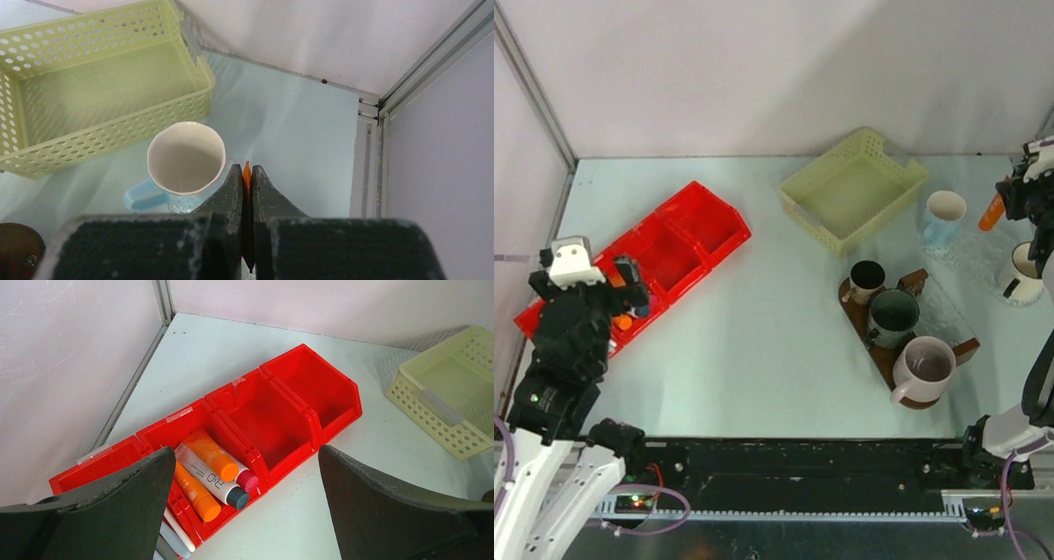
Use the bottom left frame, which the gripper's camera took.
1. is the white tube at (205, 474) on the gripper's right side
nope
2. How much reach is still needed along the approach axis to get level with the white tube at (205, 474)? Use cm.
9.5 cm along the approach axis.
